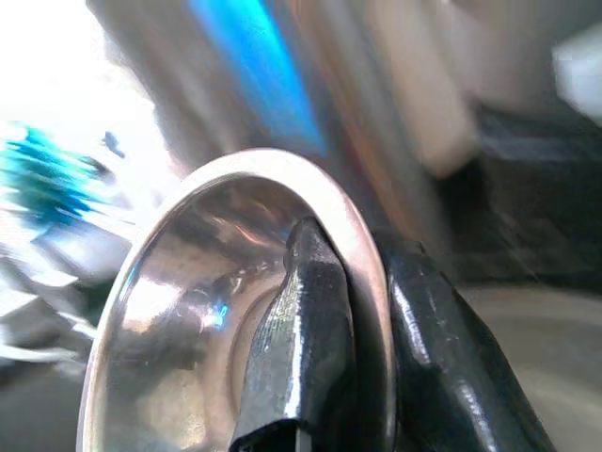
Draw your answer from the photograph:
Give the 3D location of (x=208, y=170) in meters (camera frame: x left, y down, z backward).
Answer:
(0.031, -0.016, -0.124)

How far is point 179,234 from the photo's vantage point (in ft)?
0.474

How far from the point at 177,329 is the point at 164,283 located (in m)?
0.019

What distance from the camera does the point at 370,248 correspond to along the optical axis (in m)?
0.071

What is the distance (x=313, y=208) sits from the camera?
84mm

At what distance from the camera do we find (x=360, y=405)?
0.064 meters

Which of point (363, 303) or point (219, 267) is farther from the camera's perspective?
point (219, 267)

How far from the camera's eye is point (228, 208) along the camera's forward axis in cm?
13.2

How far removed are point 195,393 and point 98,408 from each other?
0.035m

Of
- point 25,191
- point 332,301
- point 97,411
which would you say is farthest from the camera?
point 25,191

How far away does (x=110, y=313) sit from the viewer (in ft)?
0.493

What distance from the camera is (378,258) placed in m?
0.071

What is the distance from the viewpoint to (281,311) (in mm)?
63

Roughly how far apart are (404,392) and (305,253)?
29 millimetres

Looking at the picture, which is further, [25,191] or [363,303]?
[25,191]

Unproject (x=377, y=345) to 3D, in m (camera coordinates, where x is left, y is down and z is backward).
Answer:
(-0.013, 0.021, -0.064)

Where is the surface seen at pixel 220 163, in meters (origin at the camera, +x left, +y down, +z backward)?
(0.025, -0.018, -0.119)

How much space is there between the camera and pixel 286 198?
10.0 cm

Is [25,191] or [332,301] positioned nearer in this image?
[332,301]

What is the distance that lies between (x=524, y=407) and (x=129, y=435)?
0.444 ft

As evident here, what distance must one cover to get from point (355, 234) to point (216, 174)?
61 millimetres

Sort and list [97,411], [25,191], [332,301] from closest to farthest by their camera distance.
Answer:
[332,301] < [97,411] < [25,191]

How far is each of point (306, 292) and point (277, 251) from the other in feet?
0.239
